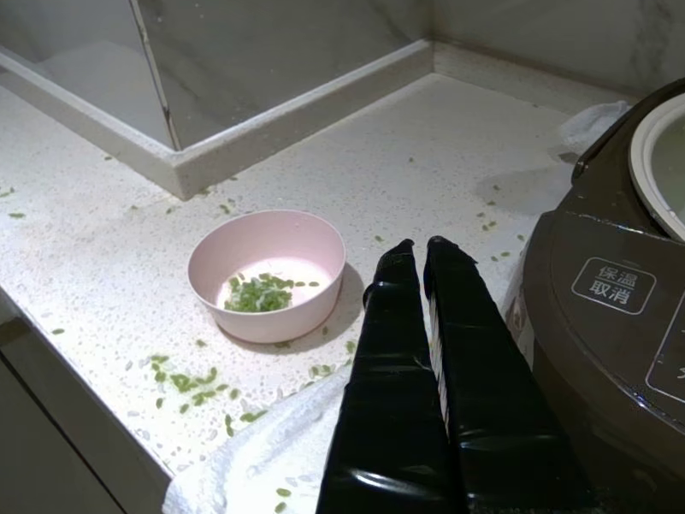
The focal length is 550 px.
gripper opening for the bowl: 11.5 cm
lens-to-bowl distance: 46.2 cm
